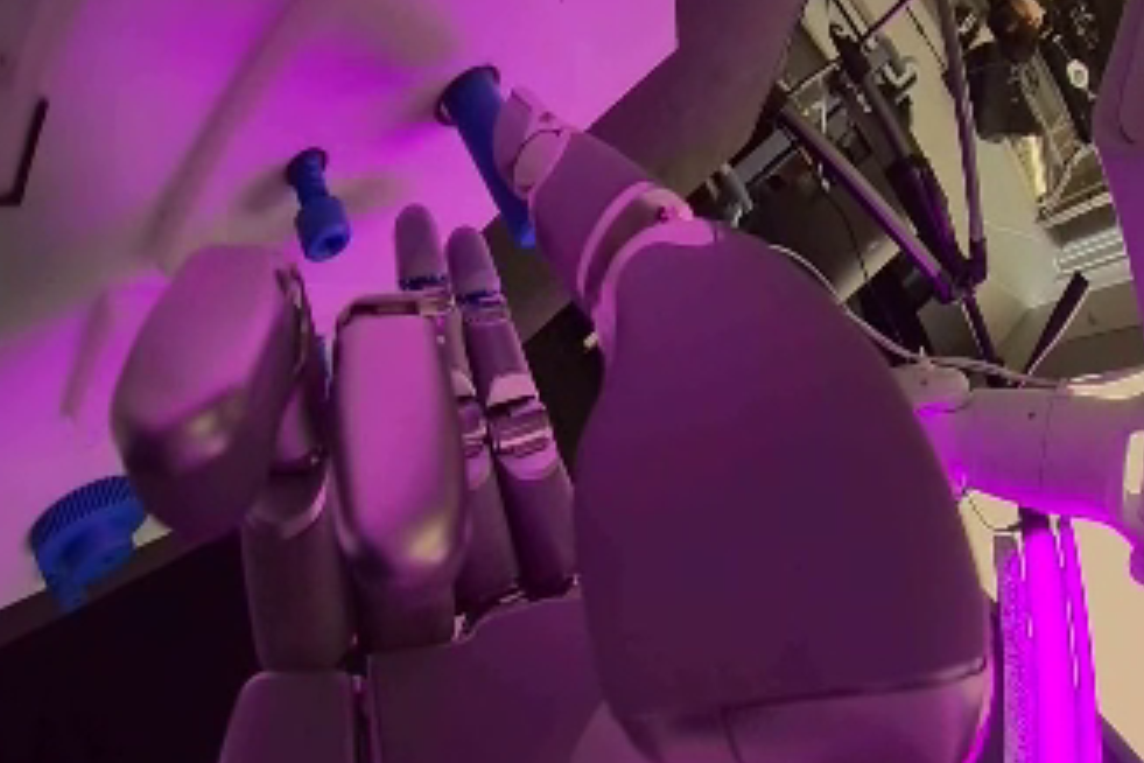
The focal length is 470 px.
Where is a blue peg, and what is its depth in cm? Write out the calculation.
Pixel: (316, 204)
Edges: (299, 155), (333, 258)
Size in pixels = sqrt((333 - 299)**2 + (258 - 155)**2) = 108 px
Physical size ~ 2.5 cm
Depth = focal length * physical size / size in pixels = 470 * 2.5 / 108 = 10.9 cm
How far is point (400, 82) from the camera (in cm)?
11.7
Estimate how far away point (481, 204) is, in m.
0.214
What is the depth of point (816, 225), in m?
1.529
